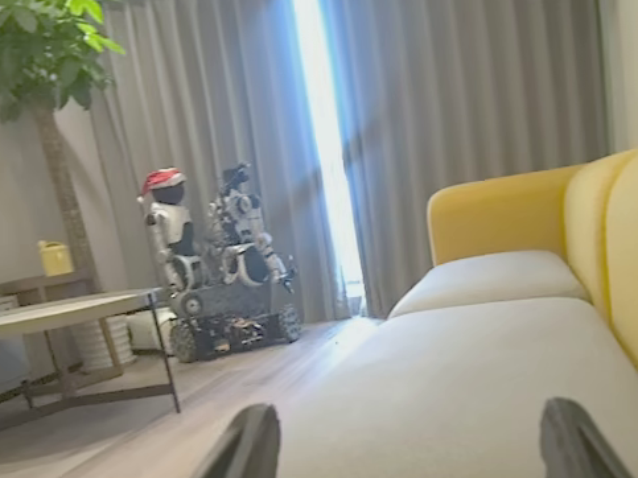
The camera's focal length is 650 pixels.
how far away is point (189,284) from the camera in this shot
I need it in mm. Approximately 3834 millimetres.
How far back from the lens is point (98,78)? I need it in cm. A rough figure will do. Approximately 353 centimetres.
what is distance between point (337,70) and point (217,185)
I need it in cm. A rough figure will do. Approximately 97 centimetres.
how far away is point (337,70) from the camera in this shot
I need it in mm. Approximately 3896 millimetres.
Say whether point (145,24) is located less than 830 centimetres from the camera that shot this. Yep.
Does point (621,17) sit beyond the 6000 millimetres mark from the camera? Nope.
